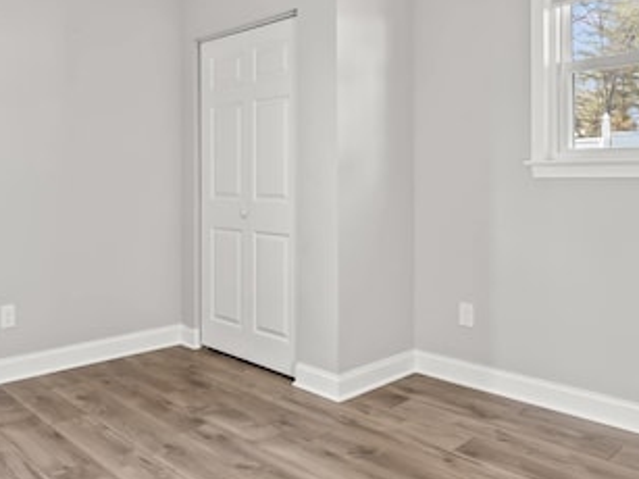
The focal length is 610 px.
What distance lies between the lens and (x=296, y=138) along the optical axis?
3601 mm

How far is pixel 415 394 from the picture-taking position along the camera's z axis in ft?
11.9

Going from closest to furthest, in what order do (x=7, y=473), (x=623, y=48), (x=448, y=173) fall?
(x=7, y=473), (x=623, y=48), (x=448, y=173)

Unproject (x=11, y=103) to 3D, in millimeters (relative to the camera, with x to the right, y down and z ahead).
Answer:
(-1812, -797, 3316)

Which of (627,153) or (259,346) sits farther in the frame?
(259,346)

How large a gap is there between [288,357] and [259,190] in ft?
3.38

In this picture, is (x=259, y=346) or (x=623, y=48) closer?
(x=623, y=48)

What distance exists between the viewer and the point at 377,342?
12.3 feet

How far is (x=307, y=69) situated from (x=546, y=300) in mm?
1773

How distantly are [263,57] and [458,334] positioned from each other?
2.03m

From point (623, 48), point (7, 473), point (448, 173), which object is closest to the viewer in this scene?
point (7, 473)

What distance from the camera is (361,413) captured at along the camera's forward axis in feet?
10.9

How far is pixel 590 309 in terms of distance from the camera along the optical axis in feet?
11.0

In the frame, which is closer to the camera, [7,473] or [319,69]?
[7,473]

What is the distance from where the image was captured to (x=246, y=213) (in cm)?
397

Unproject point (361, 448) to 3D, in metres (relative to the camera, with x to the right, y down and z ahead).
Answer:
(0.16, 0.91, 2.90)

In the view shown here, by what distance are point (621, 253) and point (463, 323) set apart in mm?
938

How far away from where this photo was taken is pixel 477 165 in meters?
3.66

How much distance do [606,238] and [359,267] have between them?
1220 millimetres

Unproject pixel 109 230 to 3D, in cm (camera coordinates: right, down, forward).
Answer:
(-140, -6, 392)

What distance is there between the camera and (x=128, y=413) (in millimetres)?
3103

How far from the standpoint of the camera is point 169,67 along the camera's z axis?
13.7ft

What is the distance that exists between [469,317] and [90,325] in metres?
2.31
